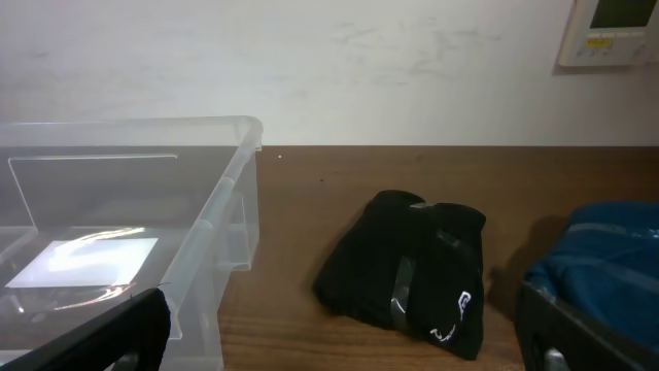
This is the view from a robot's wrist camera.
To place the blue garment at [598, 269] at the black garment at [404, 230], the robot would have to move it horizontally to the left in the image.
Left/right direction to push the blue garment at [598, 269] to the container at [129, 210]: left.
the blue garment at [598, 269] is the destination; in depth from the camera, the container at [129, 210] goes closer
